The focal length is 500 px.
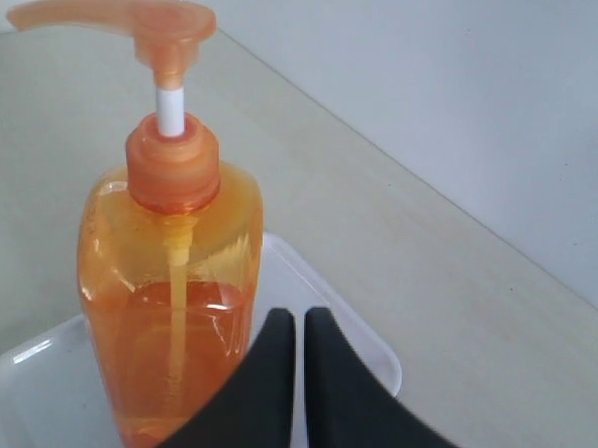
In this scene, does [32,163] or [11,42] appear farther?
[11,42]

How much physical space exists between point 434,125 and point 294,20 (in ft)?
0.794

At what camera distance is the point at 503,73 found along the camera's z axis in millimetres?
450

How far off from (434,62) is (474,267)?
210 millimetres

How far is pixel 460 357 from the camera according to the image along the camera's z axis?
1.364 feet

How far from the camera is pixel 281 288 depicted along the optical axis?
439mm

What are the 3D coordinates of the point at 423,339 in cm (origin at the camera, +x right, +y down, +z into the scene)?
(10.5, 9.7, 42.3)

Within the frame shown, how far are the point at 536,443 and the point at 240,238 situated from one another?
0.303m

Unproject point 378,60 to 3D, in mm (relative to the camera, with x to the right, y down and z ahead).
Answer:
(89, -185, 555)

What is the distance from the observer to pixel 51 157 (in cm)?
51.6

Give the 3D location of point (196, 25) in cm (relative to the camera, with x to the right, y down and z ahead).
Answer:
(-3.1, -6.1, 15.2)

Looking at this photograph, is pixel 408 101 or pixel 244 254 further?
pixel 408 101

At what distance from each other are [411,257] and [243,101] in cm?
30.6

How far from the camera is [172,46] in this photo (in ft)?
0.491

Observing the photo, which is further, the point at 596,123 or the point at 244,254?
the point at 596,123

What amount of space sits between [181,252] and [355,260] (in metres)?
0.296

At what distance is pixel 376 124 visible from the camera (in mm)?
596

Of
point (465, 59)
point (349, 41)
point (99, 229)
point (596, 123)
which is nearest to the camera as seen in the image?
point (99, 229)

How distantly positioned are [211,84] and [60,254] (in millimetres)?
321

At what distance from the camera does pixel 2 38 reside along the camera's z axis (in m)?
0.666

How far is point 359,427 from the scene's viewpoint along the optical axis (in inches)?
2.59

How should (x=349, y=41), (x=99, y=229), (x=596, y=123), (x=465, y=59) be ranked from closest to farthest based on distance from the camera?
(x=99, y=229)
(x=596, y=123)
(x=465, y=59)
(x=349, y=41)

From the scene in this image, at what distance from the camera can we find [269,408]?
70 millimetres
